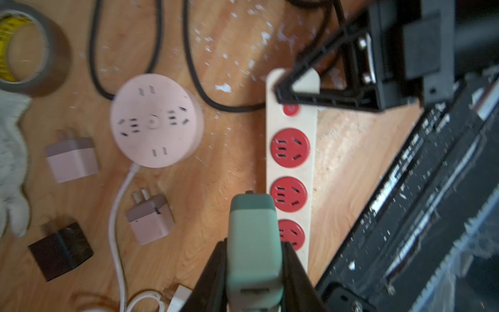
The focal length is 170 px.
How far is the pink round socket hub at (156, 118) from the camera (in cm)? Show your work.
True size ≈ 10.1 cm
Endpoints: (126, 156), (182, 87)
Apparent size = √((182 − 126)² + (156 − 87)²) = 89 px
Distance = focal length × true size / apparent size = 170 × 10.1 / 89 = 19.3 cm
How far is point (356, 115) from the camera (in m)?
0.219
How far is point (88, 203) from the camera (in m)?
0.241
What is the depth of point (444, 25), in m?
0.098
